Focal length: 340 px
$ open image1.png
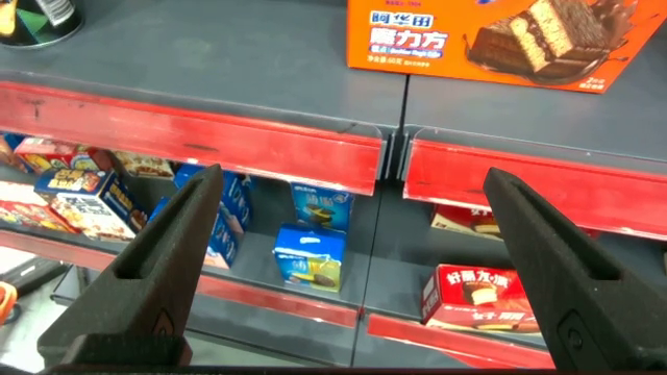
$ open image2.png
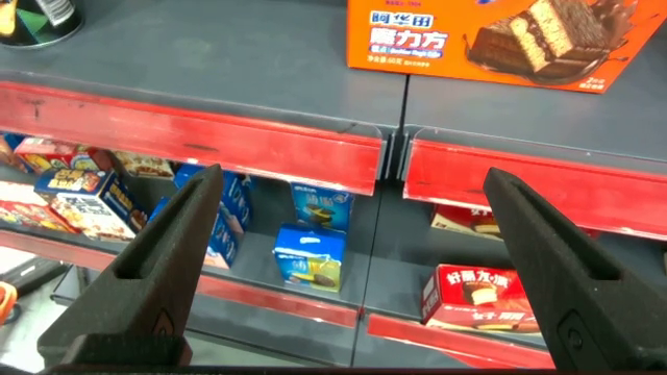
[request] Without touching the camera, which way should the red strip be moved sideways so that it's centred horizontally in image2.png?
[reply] left
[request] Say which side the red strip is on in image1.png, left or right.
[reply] right
